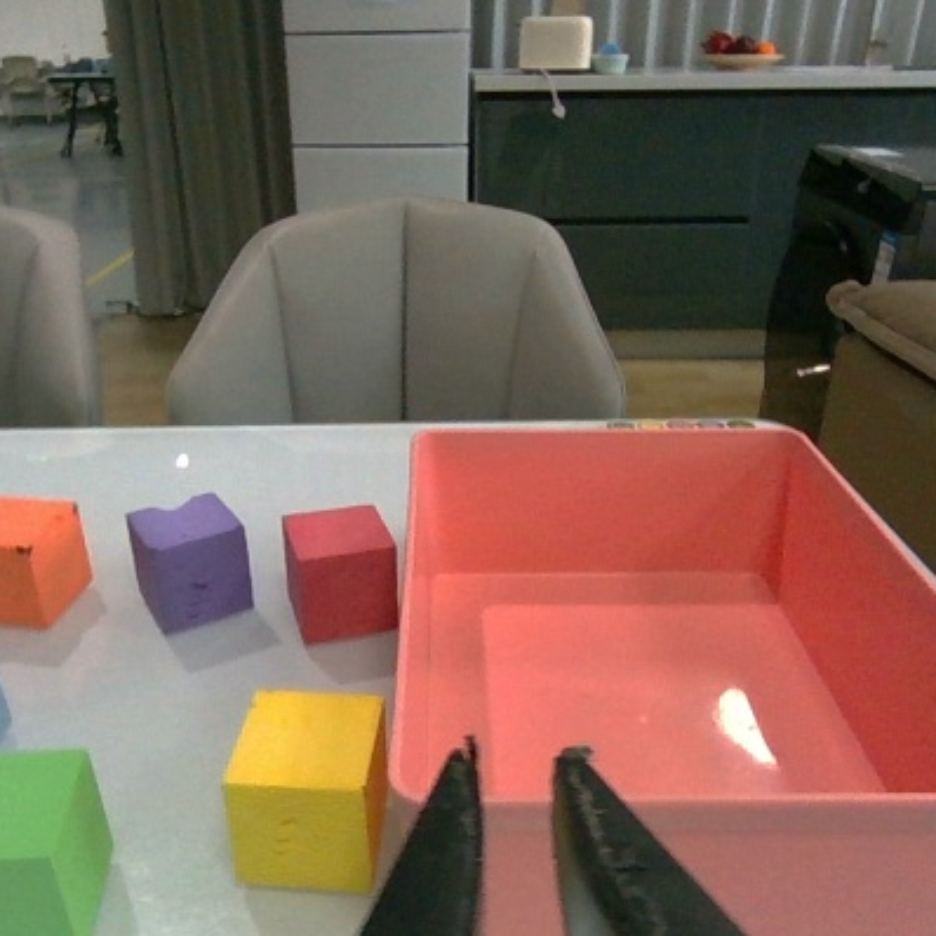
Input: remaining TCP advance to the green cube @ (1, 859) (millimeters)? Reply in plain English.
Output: Approximately 170 mm.
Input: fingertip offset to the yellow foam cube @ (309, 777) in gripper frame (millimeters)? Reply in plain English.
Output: 46 mm to the left, 200 mm down and 211 mm forward in the hand's frame.
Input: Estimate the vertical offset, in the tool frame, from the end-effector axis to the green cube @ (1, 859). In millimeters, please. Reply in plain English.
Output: That's 204 mm down, gripper frame.
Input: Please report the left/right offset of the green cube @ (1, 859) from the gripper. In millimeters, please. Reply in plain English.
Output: 159 mm to the left.
